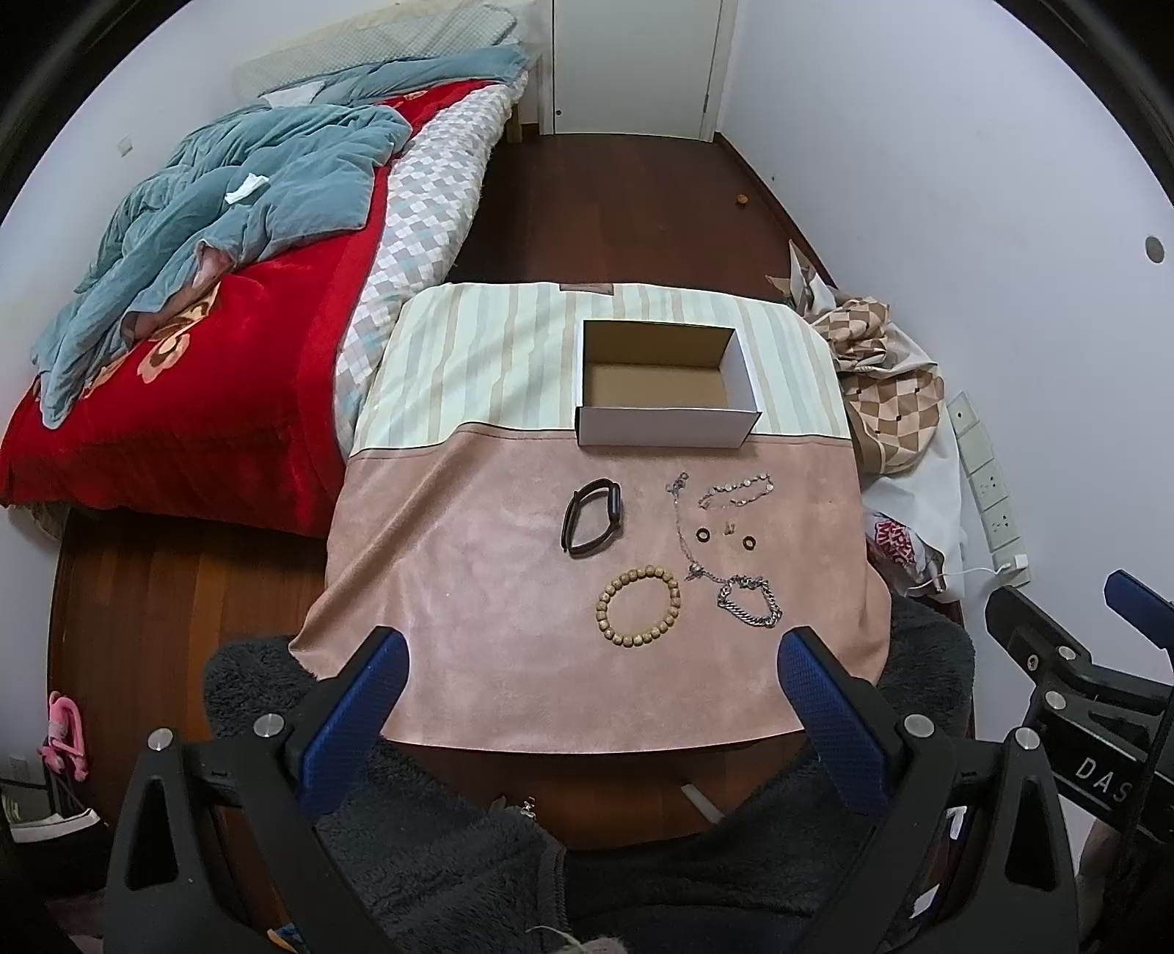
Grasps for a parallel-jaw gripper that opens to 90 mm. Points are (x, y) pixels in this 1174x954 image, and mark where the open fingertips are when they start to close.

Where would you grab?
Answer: [[718, 380], [756, 382]]

